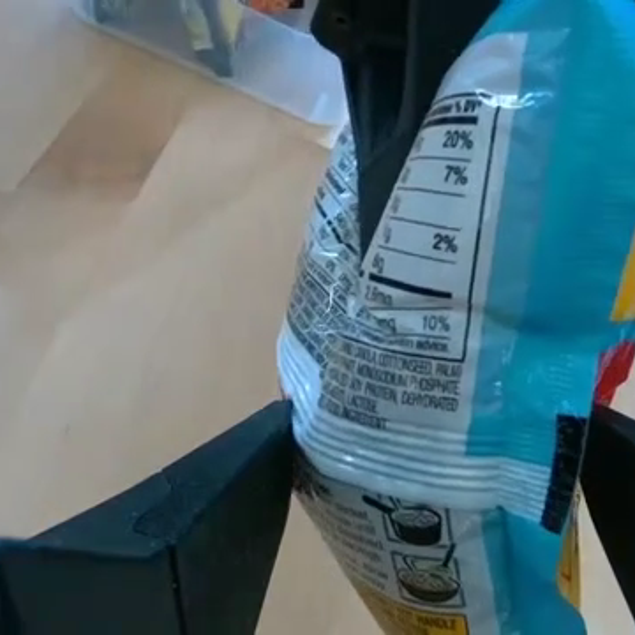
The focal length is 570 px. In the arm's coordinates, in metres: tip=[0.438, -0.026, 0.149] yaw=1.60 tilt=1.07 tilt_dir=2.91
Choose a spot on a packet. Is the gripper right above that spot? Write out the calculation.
Packet: at (459, 323)
Spot straight below the gripper: (433, 423)
Offset right in the image ≈ -0.014 m, after correcting for the viewing angle (in raw pixels, the point is right of the landing spot)
Offset up in the image ≈ -0.004 m
Image right, in the arm's axes = (cos(yaw), sin(yaw)) = (cos(1.60), sin(1.60)) = (-0.029, 1.000)
Image up, in the arm's axes = (-sin(yaw), cos(yaw)) = (-1.000, -0.029)
Move = offset right × image right + offset up × image up = -0.014 × (-0.029, 1.000) + (-0.004) × (-1.000, -0.029) = (0.004, -0.014) m
Goal = tip + move = (0.438, -0.026) + (0.004, -0.014) = (0.442, -0.040) m
Length of the move = √(0.004² + (-0.014)²) = 0.015 m
Lined up (within 0.02 m)? 0.015 < 0.02, so yes
